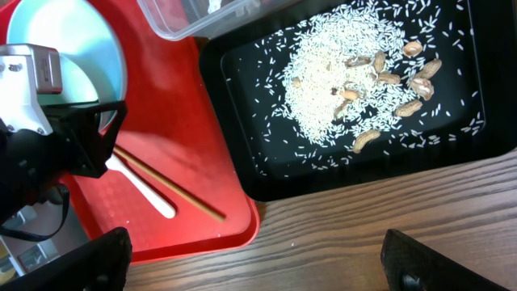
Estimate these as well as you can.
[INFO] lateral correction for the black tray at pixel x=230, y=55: left
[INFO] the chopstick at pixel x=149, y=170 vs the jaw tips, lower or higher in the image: higher
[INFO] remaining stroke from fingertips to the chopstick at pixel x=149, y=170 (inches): 9.9
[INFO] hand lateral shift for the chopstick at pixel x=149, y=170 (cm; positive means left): 15.3
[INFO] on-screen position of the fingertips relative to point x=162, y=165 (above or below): below
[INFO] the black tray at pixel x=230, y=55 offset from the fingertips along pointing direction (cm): 24.6
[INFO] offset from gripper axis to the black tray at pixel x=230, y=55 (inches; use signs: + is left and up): 1.2, 1.6
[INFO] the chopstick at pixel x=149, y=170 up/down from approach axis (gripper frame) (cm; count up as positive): -11.7
